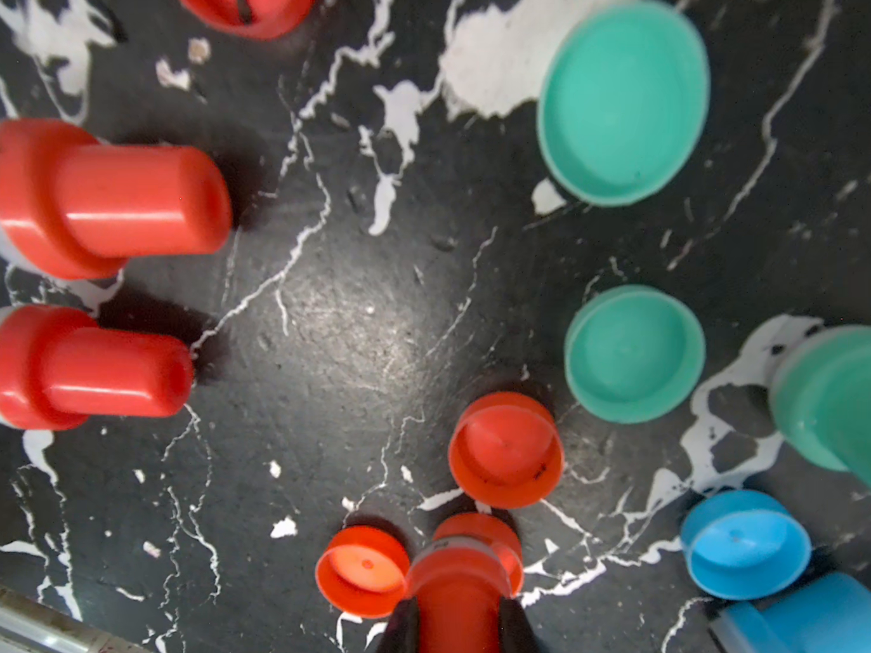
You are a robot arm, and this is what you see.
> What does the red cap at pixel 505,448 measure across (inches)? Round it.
About 1in.
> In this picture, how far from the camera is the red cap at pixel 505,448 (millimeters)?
Estimated at 103mm.
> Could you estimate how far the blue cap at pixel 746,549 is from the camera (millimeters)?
107mm.
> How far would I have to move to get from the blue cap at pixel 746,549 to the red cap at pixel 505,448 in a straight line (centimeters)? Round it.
Best guess: 7cm.
